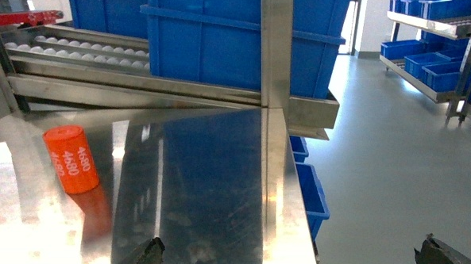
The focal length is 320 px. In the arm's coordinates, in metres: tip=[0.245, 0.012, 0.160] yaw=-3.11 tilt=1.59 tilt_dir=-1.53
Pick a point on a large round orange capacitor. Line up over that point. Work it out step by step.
Large round orange capacitor: pixel (66, 141)
Going straight down, the gripper lands: below the image
Offset right in the image ≈ -0.260 m
Offset up in the image ≈ 0.288 m
Image right, in the arm's axes = (cos(yaw), sin(yaw)) = (cos(-3.11), sin(-3.11)) = (-1.000, -0.032)
Image up, in the arm's axes = (-sin(yaw), cos(yaw)) = (0.032, -1.000)
Move = offset right * image right + offset up * image up = -0.260 * (-1.000, -0.032) + 0.288 * (0.032, -1.000) = (0.269, -0.280) m
New position = tip + move = (0.245, 0.012) + (0.269, -0.280) = (0.514, -0.268) m
Distance to move = sqrt(0.269^2 + (-0.280)^2) = 0.388 m
Lined up already (within 0.02 m)? 0.388 >= 0.02, so no
